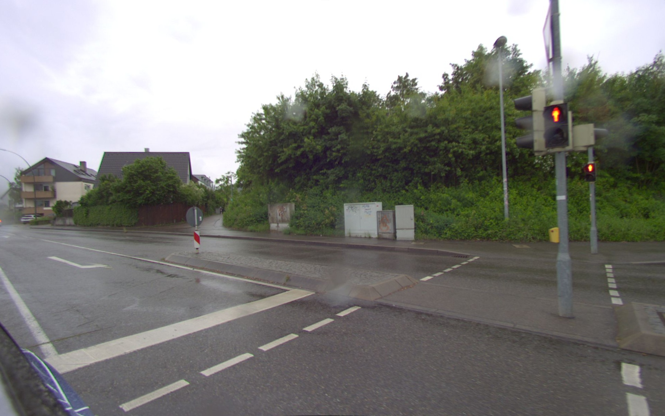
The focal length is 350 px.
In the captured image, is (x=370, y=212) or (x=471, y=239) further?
(x=370, y=212)

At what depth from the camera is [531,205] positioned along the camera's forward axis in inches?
598

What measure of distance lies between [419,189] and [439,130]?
3.18 m

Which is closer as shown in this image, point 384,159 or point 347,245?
point 347,245

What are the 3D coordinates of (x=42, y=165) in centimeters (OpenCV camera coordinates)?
(-5090, -711, 6174)

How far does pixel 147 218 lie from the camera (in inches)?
1097

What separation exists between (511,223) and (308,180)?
12.1 meters

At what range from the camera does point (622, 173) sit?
1665cm

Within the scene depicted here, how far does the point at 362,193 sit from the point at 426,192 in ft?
11.8

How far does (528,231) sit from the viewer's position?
45.6 ft

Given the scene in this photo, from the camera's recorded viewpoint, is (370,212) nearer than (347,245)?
No

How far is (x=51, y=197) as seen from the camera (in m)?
61.1

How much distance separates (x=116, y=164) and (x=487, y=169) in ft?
143

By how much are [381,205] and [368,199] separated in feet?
10.2

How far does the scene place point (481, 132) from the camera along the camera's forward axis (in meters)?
17.5

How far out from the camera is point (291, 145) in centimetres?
2126

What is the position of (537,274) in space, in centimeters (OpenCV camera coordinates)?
(835, 262, 1372)

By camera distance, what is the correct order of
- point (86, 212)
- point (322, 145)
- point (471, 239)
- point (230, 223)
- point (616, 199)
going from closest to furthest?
point (471, 239) → point (616, 199) → point (322, 145) → point (230, 223) → point (86, 212)

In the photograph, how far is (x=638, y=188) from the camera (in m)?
16.2

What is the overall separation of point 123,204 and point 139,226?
2.22 metres

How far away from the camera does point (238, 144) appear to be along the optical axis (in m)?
24.8

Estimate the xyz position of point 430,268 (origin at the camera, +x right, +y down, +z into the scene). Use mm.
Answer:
(4400, 2535, 14690)

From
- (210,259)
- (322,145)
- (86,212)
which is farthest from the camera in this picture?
(86,212)
